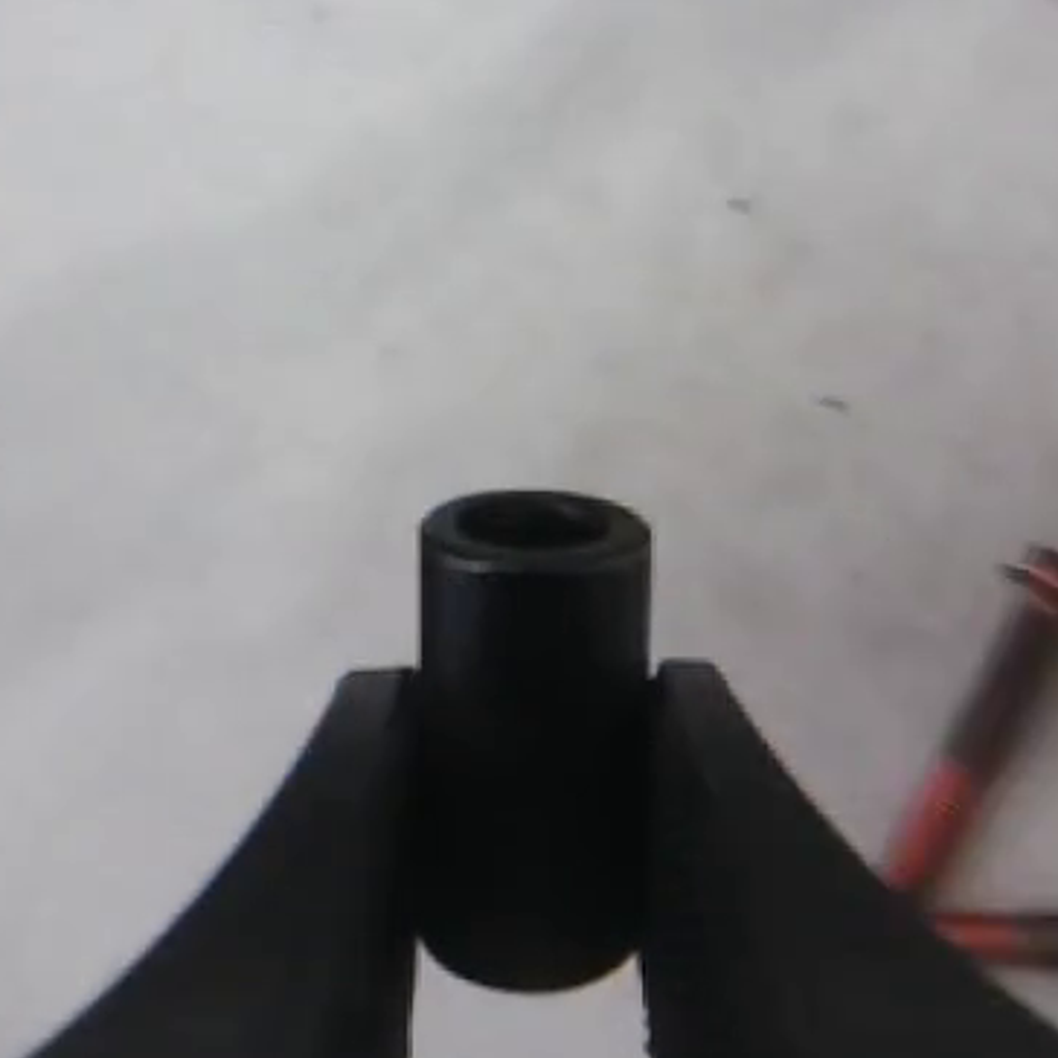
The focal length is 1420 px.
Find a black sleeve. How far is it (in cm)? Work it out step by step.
Position in the image: (536, 780)
Opposite edges: (529, 492), (529, 992)
Span in the image = 992 - 492 = 500 px
Real span ≈ 3.9 cm
Distance = focal length * real span / span in the image = 1420 * 3.9 / 500 = 11.1 cm
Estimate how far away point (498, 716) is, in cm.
10.4
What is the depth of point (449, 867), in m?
0.107
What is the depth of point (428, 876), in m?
0.108
